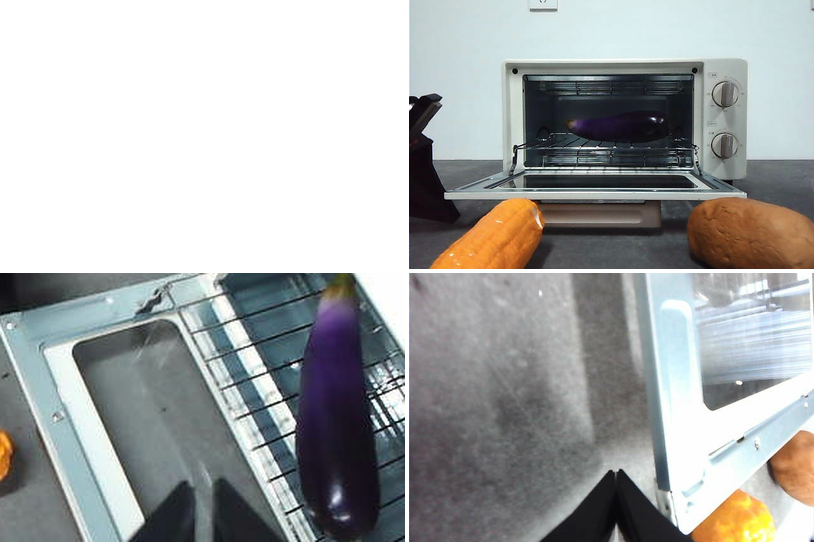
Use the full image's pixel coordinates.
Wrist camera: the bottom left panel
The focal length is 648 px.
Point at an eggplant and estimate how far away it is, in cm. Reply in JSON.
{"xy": [333, 418], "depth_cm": 41.8}
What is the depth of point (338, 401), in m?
0.421
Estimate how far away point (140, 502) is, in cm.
47.0
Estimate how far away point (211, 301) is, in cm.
52.0
